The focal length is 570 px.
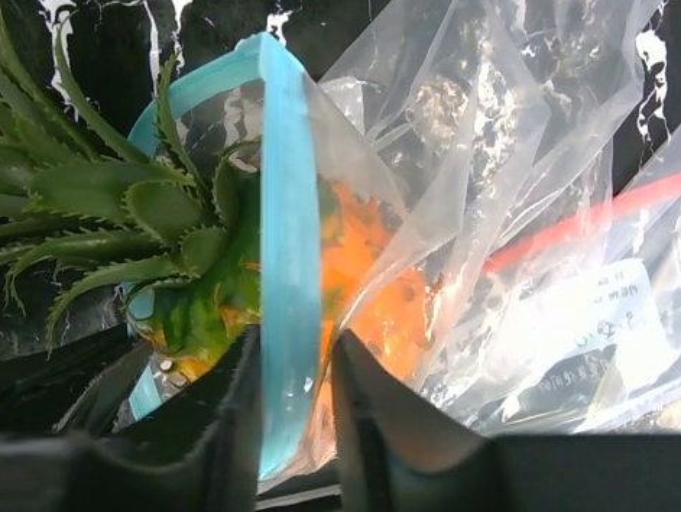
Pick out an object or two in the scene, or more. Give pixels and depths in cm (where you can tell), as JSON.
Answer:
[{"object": "crinkly clear plastic zip-top bag", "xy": [457, 188]}, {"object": "red-orange strip", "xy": [623, 195], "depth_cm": 34.0}, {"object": "thin teal-blue zipper strip", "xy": [289, 201], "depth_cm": 13.2}]

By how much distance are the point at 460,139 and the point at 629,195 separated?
5.06 inches

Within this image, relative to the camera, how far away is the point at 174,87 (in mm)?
214

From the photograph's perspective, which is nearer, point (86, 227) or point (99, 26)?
point (86, 227)

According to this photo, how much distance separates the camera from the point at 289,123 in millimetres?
140

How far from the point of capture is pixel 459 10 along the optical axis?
0.858ft

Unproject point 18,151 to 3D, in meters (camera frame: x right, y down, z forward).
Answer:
(-0.106, -0.034, 0.179)

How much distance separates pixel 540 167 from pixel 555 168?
0.011 metres

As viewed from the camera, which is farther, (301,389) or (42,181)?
(42,181)

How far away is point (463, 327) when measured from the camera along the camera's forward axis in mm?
331

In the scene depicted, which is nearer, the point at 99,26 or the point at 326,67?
the point at 99,26

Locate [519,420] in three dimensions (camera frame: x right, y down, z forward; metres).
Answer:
(0.118, 0.108, 0.378)

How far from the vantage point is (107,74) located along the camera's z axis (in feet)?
0.723

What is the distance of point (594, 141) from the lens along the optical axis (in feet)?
1.042

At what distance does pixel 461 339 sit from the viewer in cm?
33.4

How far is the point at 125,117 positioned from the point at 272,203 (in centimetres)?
13.0

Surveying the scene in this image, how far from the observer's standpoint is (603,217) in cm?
33.9

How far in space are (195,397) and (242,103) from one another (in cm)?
17.4
